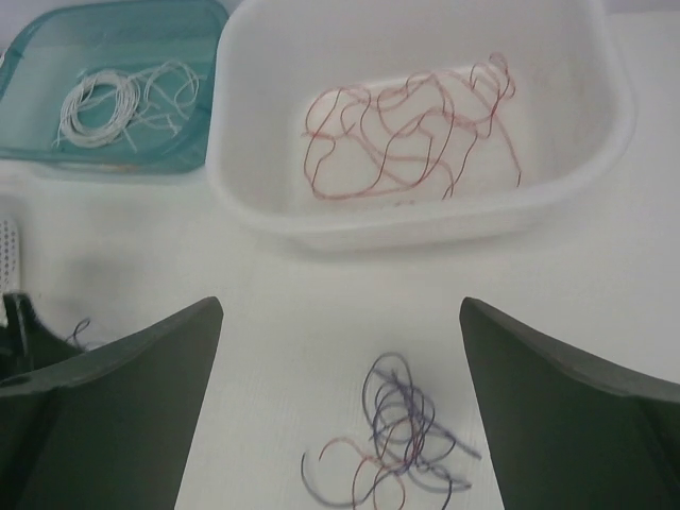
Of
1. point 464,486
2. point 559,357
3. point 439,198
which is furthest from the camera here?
point 439,198

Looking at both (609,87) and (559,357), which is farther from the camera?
(609,87)

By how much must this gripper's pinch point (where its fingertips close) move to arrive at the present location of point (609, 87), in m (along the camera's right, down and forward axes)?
(0.205, -0.149, 0.162)

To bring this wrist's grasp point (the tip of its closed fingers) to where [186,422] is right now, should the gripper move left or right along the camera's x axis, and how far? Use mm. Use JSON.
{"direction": "left", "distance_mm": 43}

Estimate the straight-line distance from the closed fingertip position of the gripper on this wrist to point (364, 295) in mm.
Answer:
304

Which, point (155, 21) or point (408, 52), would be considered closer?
point (408, 52)

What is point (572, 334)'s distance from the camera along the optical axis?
1.290 feet

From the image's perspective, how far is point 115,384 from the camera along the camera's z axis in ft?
0.269

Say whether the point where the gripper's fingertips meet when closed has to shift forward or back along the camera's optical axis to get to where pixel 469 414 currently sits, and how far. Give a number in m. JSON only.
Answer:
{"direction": "forward", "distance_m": 0.242}

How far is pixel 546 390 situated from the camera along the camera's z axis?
8.7 centimetres

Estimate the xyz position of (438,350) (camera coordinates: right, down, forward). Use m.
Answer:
(0.098, 0.090, 0.417)

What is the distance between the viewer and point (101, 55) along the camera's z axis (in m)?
0.651

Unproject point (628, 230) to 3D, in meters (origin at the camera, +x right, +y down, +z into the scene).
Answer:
(0.289, -0.031, 0.413)

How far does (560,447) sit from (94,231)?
0.626 meters

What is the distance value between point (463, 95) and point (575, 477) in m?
0.487

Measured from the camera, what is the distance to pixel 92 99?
64.4cm

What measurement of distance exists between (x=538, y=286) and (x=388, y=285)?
15.1 cm

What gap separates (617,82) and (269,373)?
1.343 ft

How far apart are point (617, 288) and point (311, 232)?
0.303 metres

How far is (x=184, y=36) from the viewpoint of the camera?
0.602m

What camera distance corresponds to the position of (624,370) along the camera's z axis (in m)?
0.083

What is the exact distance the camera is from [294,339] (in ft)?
1.488

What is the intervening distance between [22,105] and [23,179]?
0.108m

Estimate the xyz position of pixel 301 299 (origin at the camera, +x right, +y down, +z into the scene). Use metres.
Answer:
(-0.045, 0.043, 0.467)

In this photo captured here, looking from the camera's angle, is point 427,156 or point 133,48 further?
point 133,48

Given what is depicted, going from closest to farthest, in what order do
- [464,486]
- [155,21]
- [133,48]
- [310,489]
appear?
1. [464,486]
2. [310,489]
3. [155,21]
4. [133,48]

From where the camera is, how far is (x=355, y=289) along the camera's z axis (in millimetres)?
457
